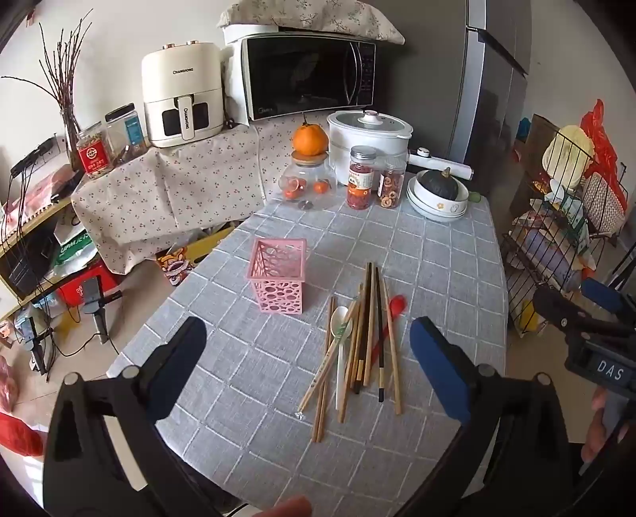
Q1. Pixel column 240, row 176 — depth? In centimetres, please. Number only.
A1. 71.1

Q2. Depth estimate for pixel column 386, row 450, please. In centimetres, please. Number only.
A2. 22.6

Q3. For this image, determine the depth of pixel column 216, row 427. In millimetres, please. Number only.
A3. 249

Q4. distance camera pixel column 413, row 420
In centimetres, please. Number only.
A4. 25.2

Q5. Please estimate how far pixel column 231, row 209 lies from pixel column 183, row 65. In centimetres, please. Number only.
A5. 46.1

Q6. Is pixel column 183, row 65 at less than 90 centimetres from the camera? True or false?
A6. True.

